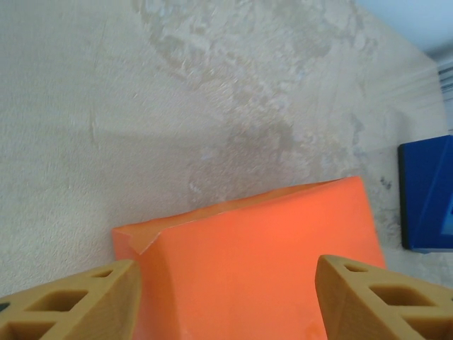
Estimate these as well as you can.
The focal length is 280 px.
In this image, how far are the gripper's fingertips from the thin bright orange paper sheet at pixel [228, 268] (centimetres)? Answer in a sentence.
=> The distance from the fingertips to the thin bright orange paper sheet at pixel [228, 268] is 3.0 centimetres.
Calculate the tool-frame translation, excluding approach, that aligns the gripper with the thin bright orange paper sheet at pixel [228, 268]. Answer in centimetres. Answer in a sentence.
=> In the tool frame, pointing the fingers straight at the thin bright orange paper sheet at pixel [228, 268] calls for a shift of 0.1 centimetres right and 2.1 centimetres down.
